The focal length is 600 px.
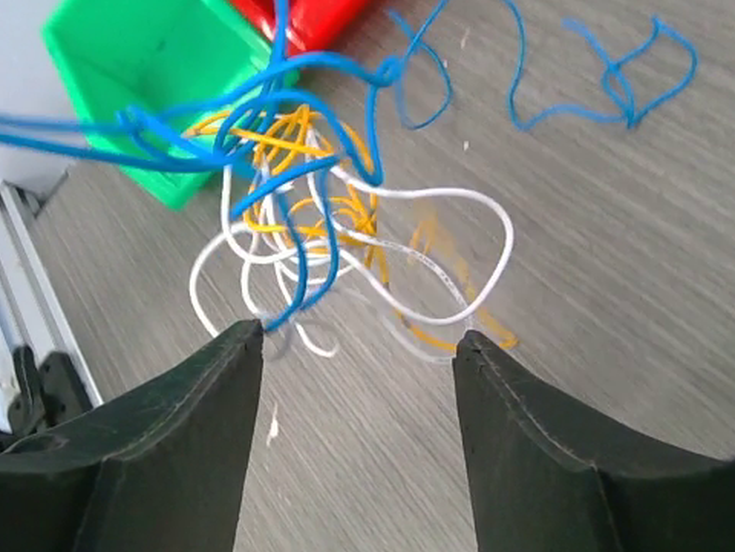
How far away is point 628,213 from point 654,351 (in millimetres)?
62

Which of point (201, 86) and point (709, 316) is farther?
point (201, 86)

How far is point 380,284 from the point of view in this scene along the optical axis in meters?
0.324

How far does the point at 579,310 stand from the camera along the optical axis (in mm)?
268

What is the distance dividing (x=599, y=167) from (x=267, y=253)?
19.7 centimetres

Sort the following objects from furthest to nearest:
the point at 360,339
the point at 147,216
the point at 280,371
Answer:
the point at 147,216 → the point at 280,371 → the point at 360,339

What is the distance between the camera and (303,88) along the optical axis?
390 millimetres

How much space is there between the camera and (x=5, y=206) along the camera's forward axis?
55.4 centimetres

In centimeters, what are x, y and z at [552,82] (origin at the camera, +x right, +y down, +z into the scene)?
(9.4, -9.8, 30.2)

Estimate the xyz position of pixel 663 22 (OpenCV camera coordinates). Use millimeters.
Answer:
(141, -120, 281)

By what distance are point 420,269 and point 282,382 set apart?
10.3 centimetres

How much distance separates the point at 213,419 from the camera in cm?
10.3

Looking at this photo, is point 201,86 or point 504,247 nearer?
point 504,247

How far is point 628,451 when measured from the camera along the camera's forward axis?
7.4cm

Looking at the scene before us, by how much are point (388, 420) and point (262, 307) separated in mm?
110

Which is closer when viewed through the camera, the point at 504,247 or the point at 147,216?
the point at 504,247

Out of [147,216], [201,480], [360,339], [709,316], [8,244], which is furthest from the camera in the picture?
[8,244]

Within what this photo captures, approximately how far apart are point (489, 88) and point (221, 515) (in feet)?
0.889

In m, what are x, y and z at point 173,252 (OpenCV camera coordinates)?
(-0.135, -0.016, 0.416)

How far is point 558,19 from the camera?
12.17 inches

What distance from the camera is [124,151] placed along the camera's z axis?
372mm

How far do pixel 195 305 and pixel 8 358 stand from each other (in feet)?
0.679

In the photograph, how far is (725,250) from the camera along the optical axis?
24.5cm
